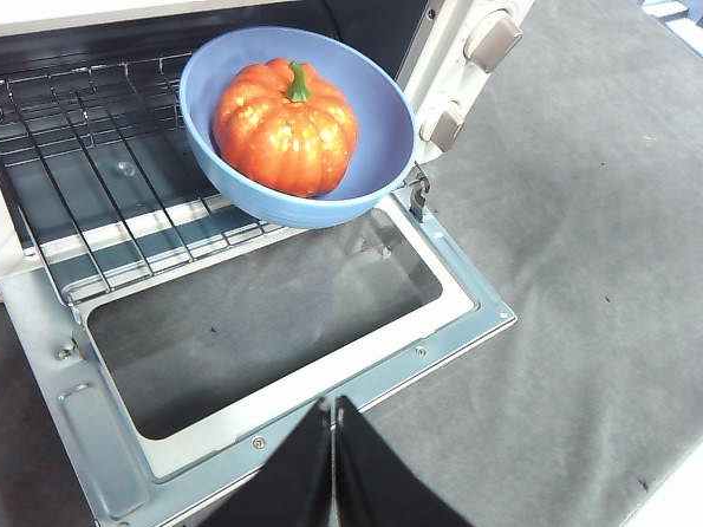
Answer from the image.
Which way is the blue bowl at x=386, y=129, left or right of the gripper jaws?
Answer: Right
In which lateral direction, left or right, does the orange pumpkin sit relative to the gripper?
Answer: Left
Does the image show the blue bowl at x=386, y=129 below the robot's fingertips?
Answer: No
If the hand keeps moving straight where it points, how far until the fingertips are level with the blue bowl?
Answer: 247 millimetres
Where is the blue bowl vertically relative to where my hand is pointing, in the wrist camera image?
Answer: Up: 44 millimetres
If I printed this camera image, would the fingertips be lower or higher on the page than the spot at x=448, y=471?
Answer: Higher
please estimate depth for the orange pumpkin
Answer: 299 millimetres
